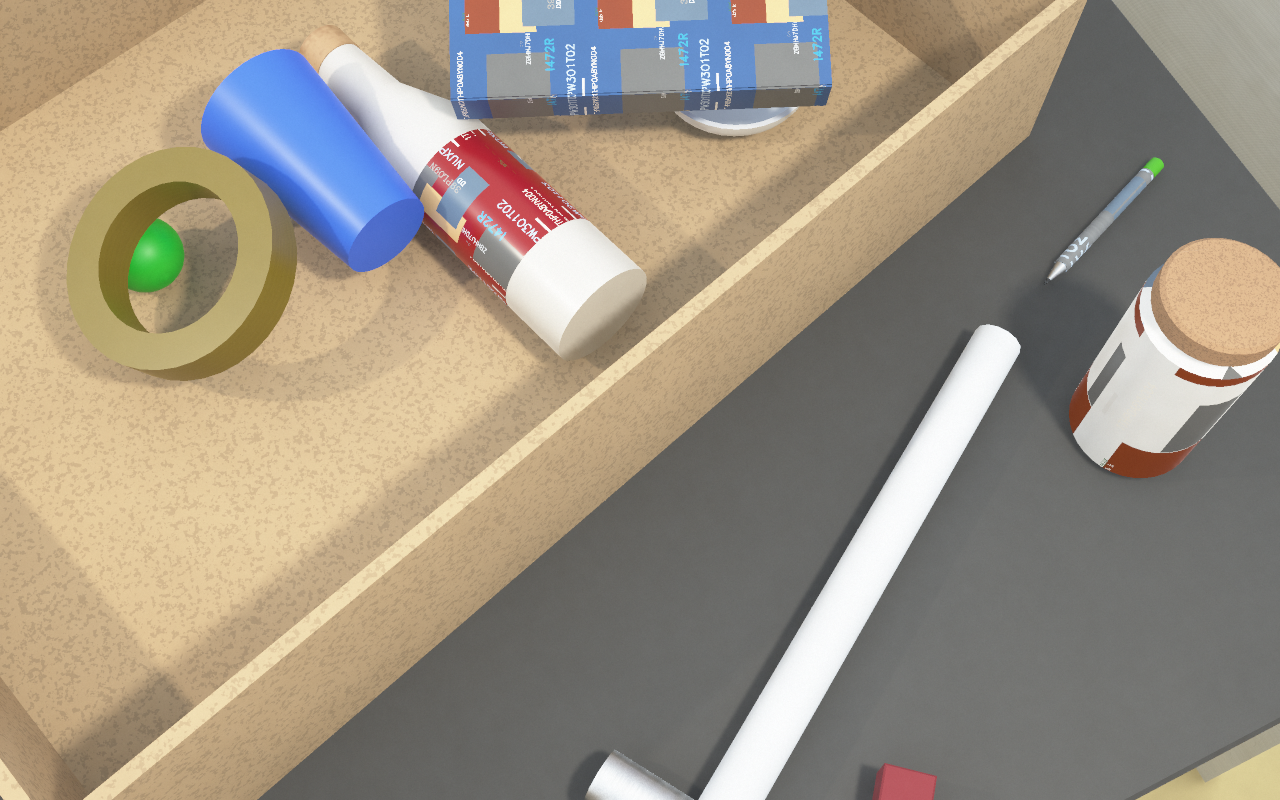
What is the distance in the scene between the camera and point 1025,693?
0.66 metres

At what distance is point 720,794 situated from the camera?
616 mm

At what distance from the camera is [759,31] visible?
708 mm

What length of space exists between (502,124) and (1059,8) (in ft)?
1.00

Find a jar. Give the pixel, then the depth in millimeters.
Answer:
(1179, 357), 608 millimeters

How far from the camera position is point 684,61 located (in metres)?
0.70

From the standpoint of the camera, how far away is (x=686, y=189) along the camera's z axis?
0.78 meters

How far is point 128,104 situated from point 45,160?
5.5 centimetres

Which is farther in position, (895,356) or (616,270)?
(895,356)

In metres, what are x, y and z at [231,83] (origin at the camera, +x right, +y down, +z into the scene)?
(-0.203, -0.157, 0.704)

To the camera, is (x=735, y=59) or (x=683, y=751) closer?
(x=683, y=751)

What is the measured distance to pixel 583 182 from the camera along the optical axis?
2.563 feet

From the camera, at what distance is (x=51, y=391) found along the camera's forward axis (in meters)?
0.72

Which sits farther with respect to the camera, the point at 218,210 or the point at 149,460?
the point at 218,210

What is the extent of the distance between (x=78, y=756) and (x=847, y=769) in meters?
0.35

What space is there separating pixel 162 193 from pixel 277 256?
0.08 m

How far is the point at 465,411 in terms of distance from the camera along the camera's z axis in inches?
28.31

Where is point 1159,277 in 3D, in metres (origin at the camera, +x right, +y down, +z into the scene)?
(0.223, -0.053, 0.608)
